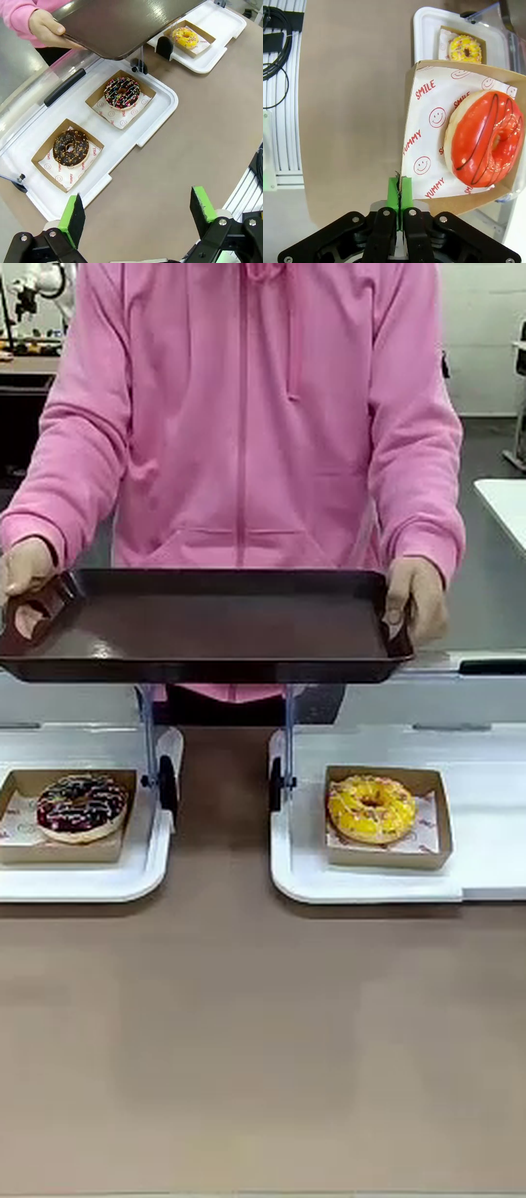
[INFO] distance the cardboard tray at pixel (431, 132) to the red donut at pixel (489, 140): 4.9cm
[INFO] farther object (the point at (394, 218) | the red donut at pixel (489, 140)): the red donut at pixel (489, 140)
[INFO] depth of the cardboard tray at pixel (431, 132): 16.7cm
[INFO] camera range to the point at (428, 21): 42.7cm
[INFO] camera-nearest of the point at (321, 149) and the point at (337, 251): the point at (337, 251)
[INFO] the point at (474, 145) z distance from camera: 14.7cm
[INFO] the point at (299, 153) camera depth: 53.2cm
